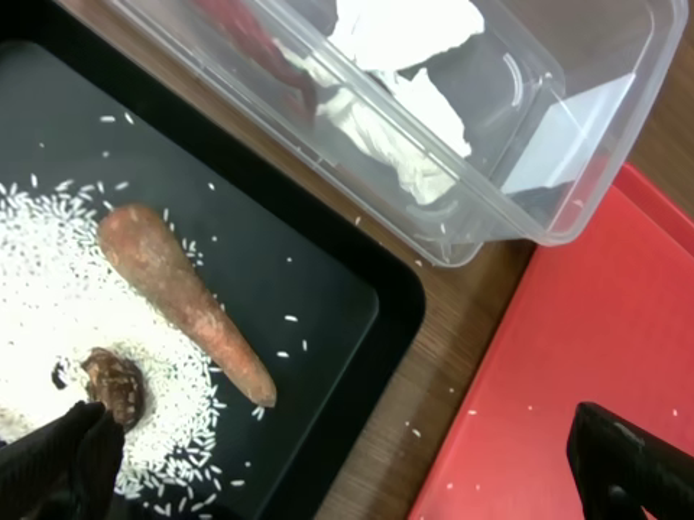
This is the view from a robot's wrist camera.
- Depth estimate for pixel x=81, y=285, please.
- 0.23 m.
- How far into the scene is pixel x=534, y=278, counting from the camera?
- 0.33 m.
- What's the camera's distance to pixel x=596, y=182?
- 0.22 m.
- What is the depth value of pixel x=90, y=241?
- 0.24 m.
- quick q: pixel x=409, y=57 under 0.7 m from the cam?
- Yep.
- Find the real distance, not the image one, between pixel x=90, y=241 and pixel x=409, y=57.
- 0.21 m.
